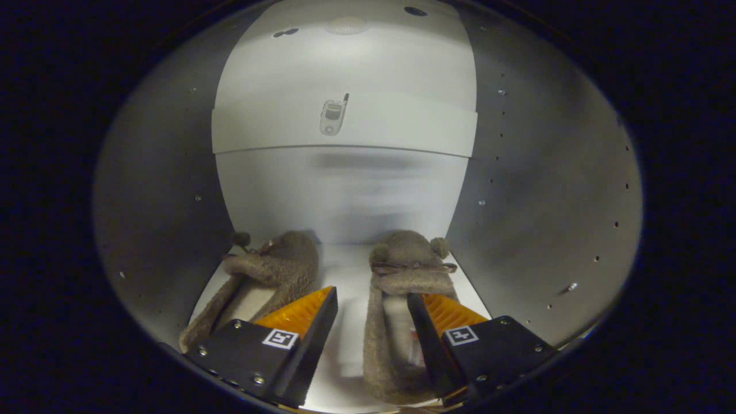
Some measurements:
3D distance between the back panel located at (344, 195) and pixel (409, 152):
3.8 inches.
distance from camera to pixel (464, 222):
8.8 inches.
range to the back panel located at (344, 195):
8.8 inches.
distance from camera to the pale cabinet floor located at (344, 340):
5.0 inches.
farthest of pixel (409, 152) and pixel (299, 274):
Pixel (409, 152).
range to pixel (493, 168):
6.5 inches.
